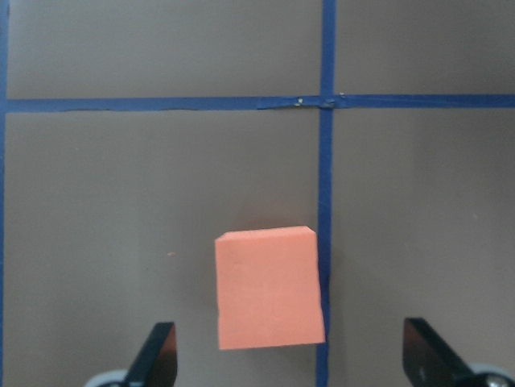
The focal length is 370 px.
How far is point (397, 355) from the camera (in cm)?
26.8
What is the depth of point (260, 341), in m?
0.21
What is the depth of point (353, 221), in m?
0.27
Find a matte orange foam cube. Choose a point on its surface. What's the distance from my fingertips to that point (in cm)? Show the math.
Where the fingertips would meet: pixel (287, 329), depth ≈ 16.0 cm
Matte orange foam cube: pixel (267, 268), depth ≈ 21.2 cm
Forward = object depth - fingertip depth = 21.2 - 16.0 = 5.2 cm
Right of the fingertips ≈ -0.7 cm
Down from the fingertips ≈ -1.6 cm
Total distance = sqrt(forward^2 + right^2 + down^2) = sqrt(5.2^2 + (-0.7)^2 + (-1.6)^2) = 5.5 cm
